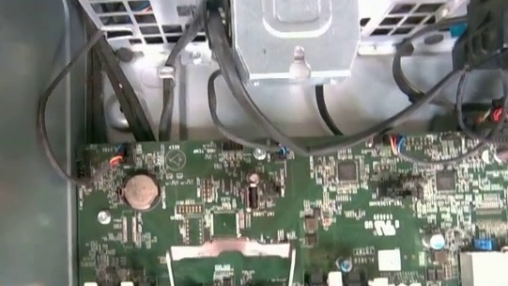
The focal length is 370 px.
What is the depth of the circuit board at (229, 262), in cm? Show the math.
Real size ≈ 22.7 cm
Endpoints: (78, 253), (460, 277)
Size in the image = √((460 − 78)² + (277 − 253)²) = 383 px
Distance from the camera = focal length × real size ÷ size in the image = 370 × 22.7 ÷ 383 = 21.9 cm
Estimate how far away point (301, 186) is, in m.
0.222
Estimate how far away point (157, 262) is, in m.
0.222
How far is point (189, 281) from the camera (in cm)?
22.1
